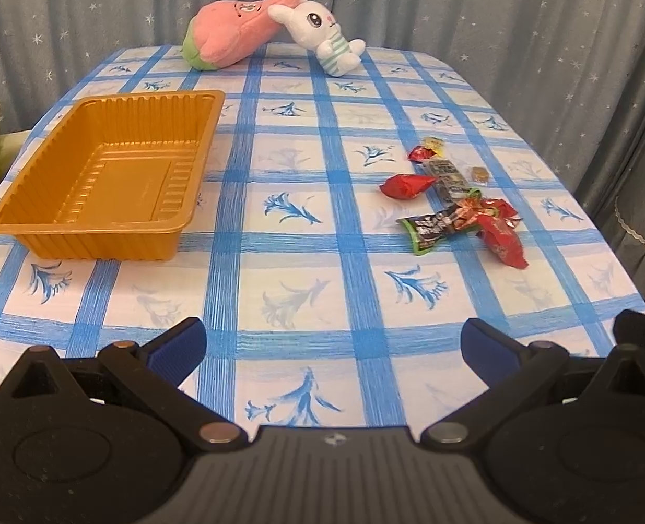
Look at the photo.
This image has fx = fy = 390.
Query: quick q: the small gold sweet at [480, 175] farther from cam than the empty orange plastic tray at [31, 225]? Write 1 for yes and 0 for no.
Result: 1
Query: Order the pink plush at [230, 34] and the dark green-edged bar at [436, 227] by distance to the camera: which is closest?
Result: the dark green-edged bar
Query: How far is the surface at [412, 395] from the surface at [256, 283]?
Result: about 0.162 meters
